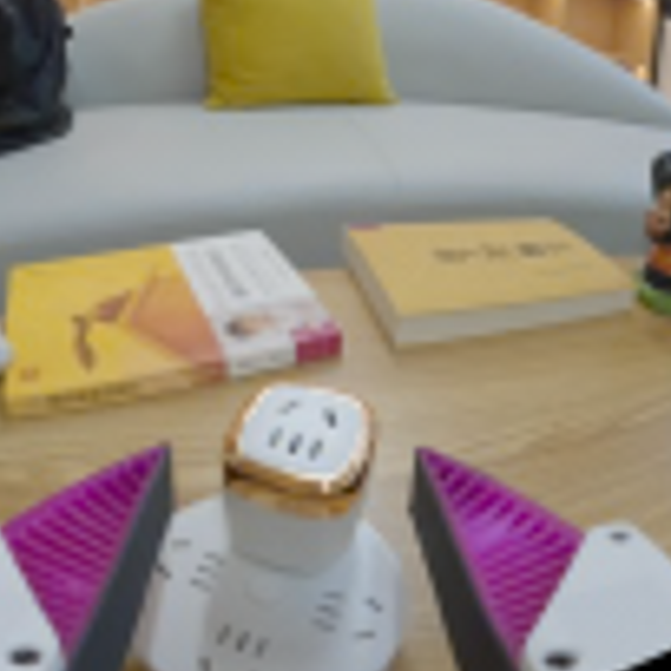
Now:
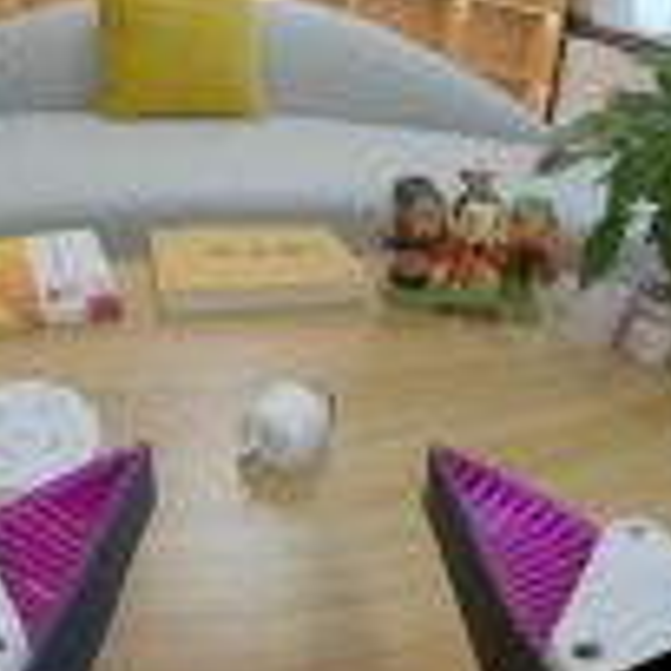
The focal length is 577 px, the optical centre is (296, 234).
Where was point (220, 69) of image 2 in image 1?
[343, 49]
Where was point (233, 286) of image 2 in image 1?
[488, 302]
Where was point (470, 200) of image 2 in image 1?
out of view
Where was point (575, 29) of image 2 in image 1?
out of view
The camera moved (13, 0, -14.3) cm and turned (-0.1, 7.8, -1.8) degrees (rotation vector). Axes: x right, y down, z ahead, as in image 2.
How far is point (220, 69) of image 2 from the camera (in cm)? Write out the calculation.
Match in image 1: (343, 49)
Lens distortion: too large to triangulate
Estimated depth ≈ 130.2 cm
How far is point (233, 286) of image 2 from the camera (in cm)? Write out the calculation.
Match in image 1: (488, 302)
Lens distortion: too large to triangulate
Estimated depth ≈ 51.4 cm
